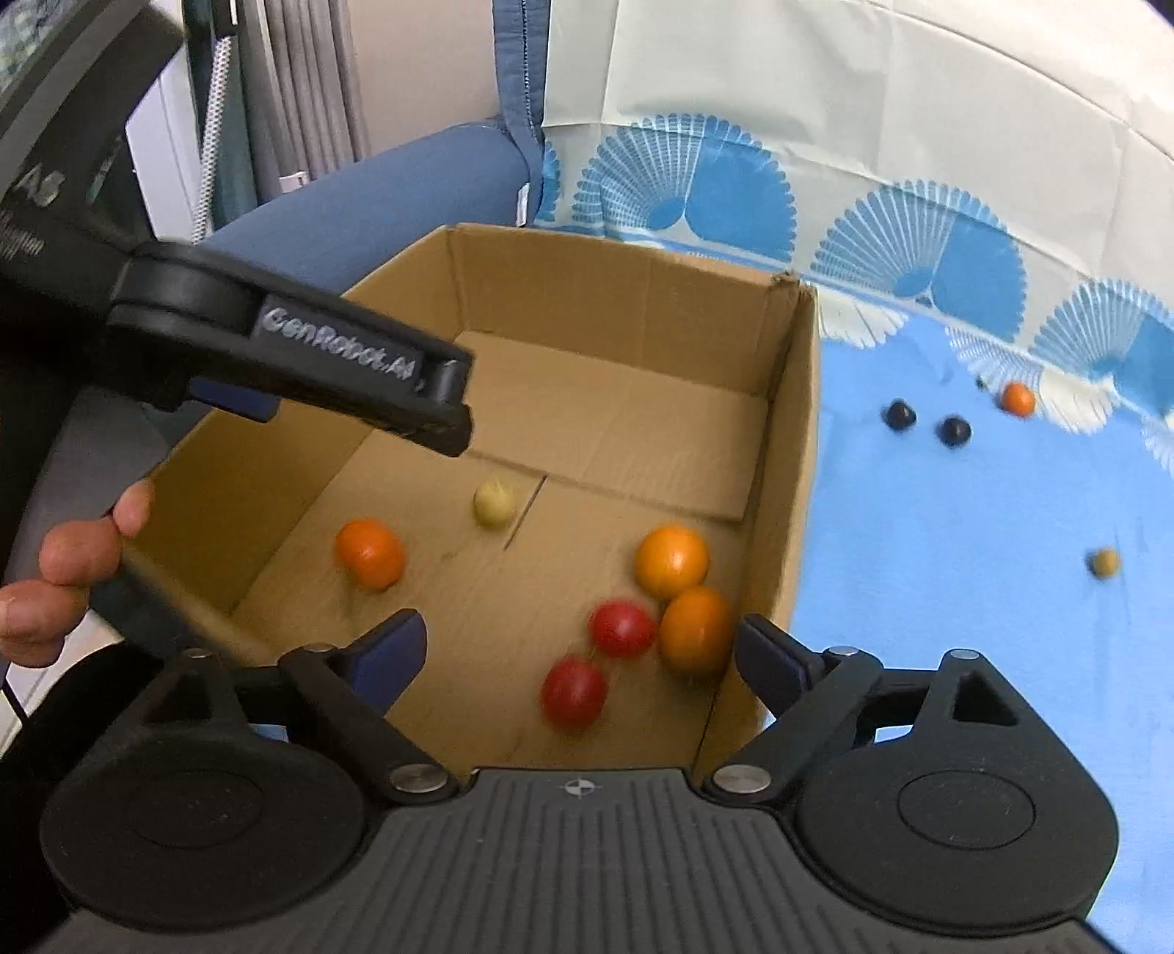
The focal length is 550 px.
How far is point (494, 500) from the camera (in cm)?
31.5
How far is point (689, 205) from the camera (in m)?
0.567
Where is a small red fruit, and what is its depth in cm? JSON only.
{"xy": [577, 687], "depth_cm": 22.6}
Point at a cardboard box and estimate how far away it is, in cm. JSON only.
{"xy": [642, 389], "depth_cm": 40.4}
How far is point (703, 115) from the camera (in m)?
0.497
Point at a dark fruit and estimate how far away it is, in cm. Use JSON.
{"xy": [899, 415], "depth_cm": 40.3}
